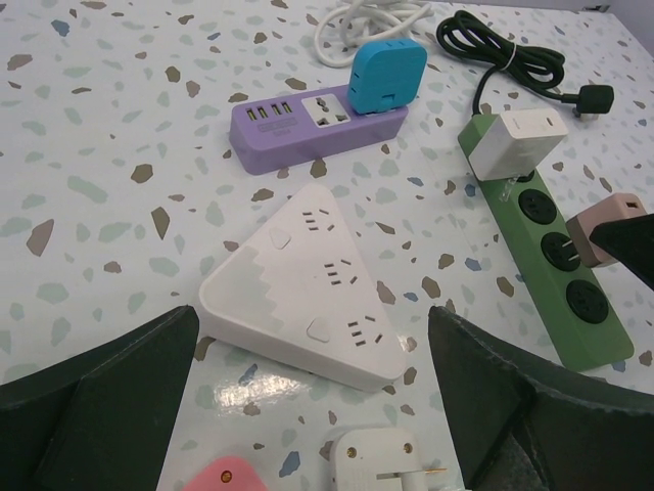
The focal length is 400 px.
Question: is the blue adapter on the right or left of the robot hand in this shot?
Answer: right

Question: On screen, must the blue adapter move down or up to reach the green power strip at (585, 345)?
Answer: down

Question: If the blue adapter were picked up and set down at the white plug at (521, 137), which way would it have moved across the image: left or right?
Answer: right

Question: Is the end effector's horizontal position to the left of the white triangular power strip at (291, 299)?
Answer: no

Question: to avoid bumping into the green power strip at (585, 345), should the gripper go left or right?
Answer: left

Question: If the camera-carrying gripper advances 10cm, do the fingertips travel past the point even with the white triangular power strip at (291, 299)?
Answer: yes

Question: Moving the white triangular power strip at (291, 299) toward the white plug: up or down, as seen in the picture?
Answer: up

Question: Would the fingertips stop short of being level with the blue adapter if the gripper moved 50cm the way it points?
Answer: no

